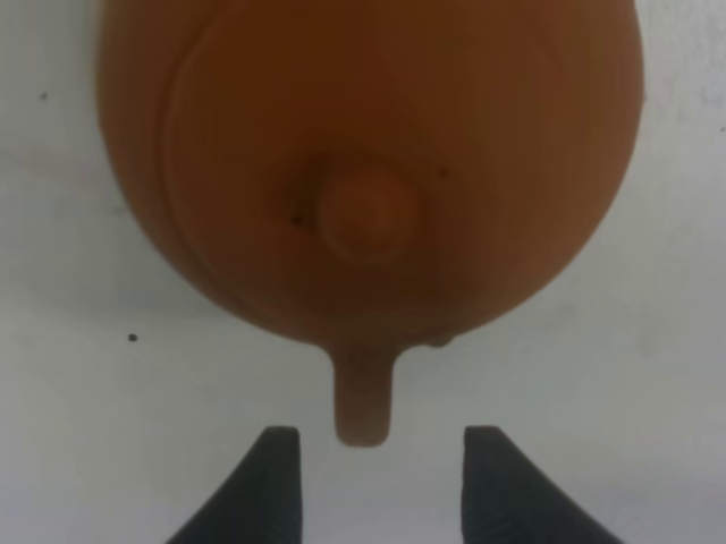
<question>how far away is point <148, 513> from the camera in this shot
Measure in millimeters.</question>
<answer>256</answer>
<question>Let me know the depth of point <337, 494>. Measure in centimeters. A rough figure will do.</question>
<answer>25</answer>
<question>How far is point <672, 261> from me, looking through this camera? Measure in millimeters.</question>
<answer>191</answer>
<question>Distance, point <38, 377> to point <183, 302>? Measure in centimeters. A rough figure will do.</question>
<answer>6</answer>
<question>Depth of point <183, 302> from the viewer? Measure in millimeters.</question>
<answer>201</answer>
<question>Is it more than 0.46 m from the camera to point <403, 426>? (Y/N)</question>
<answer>N.</answer>
